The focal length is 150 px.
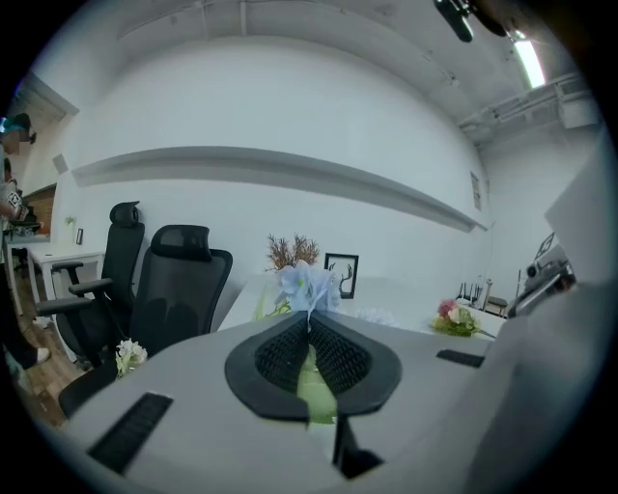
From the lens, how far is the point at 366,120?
84.8cm

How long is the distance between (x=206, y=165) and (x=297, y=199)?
0.652 m

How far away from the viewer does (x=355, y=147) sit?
826 mm

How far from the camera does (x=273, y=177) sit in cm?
86.9

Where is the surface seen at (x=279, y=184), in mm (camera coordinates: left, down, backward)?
(175, -374, -879)

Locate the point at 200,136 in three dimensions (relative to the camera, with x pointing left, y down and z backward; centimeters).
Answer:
(62.0, -62.3, -61.5)

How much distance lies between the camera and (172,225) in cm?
59.6

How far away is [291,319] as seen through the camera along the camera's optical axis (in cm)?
9.2

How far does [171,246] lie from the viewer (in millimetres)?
558

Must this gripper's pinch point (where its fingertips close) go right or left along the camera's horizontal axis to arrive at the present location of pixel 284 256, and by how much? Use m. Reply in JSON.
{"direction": "left", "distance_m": 0.092}

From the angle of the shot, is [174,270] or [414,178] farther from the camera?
[414,178]

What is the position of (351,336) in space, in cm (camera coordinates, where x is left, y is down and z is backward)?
(-2.4, 5.1, -7.0)

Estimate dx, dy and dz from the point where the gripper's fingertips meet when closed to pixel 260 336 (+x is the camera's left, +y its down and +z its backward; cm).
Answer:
(3.4, -0.1, 3.9)

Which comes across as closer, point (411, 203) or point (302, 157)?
point (302, 157)

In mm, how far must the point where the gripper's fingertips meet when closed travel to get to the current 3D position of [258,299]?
481

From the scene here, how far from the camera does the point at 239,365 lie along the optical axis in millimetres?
47

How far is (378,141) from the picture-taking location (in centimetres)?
86.8

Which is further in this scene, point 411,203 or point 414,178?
point 411,203

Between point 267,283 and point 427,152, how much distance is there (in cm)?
173.2

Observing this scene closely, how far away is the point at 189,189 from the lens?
0.748 meters

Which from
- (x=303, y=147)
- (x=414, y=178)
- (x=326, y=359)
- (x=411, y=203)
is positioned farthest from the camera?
(x=411, y=203)

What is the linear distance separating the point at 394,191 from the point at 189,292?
149.0cm

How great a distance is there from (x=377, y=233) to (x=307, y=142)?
0.801 m

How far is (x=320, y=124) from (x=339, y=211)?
58.9cm

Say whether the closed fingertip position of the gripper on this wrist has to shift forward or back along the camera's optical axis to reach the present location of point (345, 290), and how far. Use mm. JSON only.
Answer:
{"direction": "forward", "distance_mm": 510}

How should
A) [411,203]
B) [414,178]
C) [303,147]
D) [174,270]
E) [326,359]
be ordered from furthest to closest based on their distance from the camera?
[411,203]
[414,178]
[303,147]
[174,270]
[326,359]

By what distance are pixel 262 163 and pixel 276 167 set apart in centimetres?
9.7
